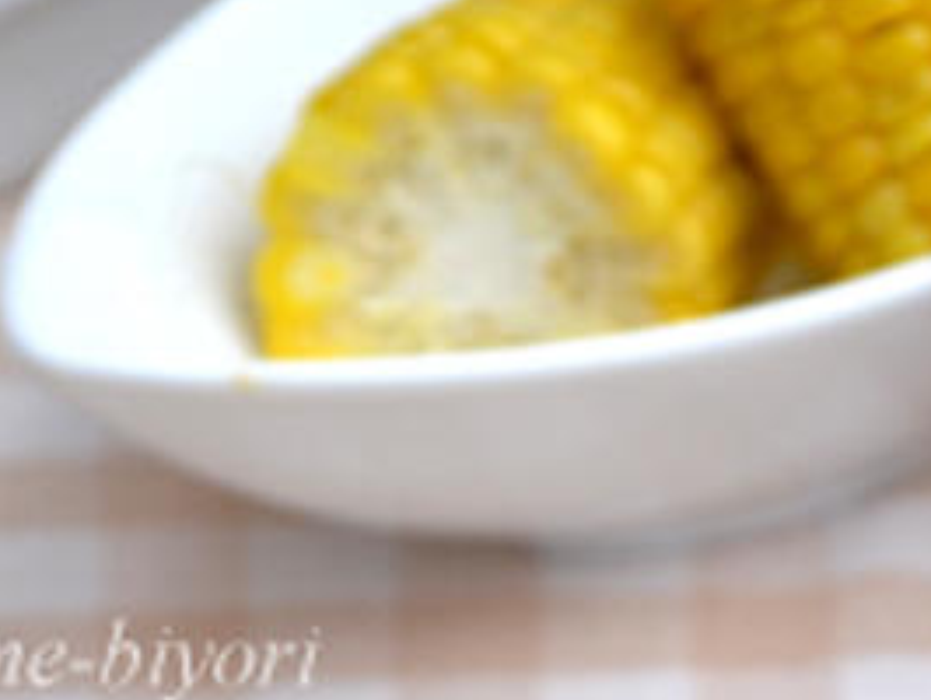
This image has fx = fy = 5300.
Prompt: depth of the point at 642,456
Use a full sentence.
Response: Looking through the camera, the point at 642,456 is about 56.7 cm away.

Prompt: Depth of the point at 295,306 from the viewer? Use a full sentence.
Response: The camera sees the point at 295,306 at a depth of 57.7 cm.

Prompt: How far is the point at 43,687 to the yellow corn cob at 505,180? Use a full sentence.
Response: The Euclidean distance from the point at 43,687 to the yellow corn cob at 505,180 measures 7.6 cm.

